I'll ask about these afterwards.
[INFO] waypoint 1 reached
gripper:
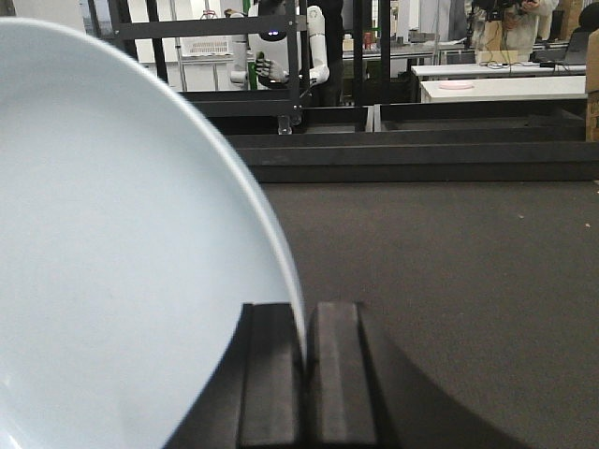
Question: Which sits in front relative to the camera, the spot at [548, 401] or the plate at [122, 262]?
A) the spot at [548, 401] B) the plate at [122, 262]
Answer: B) the plate at [122, 262]

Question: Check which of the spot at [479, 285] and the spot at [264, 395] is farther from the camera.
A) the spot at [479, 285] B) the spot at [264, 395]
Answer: A) the spot at [479, 285]

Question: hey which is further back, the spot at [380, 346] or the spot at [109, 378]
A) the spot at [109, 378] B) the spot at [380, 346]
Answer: A) the spot at [109, 378]

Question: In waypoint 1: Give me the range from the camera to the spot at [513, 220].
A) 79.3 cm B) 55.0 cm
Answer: A) 79.3 cm

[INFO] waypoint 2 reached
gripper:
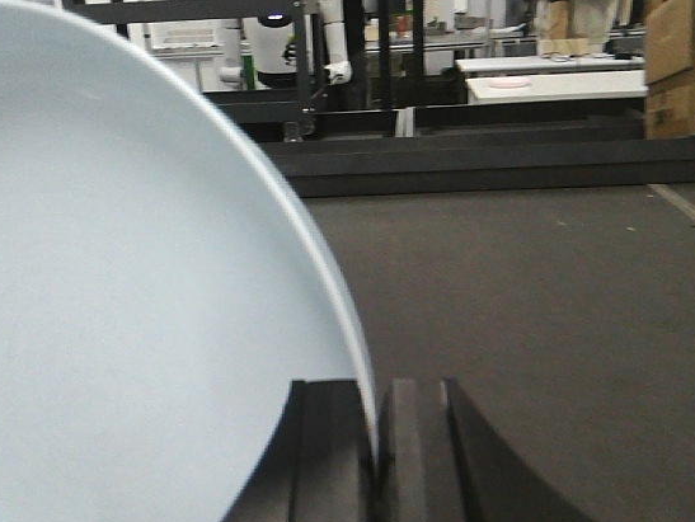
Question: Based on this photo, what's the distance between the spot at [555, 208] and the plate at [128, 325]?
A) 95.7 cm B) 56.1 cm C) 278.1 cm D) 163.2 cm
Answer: A) 95.7 cm

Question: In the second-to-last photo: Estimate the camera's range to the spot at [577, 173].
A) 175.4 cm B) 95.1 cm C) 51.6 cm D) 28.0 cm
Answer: B) 95.1 cm

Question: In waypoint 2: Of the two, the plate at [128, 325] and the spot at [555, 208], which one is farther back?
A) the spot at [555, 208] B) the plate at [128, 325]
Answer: A) the spot at [555, 208]

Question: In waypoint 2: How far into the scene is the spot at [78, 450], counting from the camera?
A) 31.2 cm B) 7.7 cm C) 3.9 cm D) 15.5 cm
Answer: D) 15.5 cm

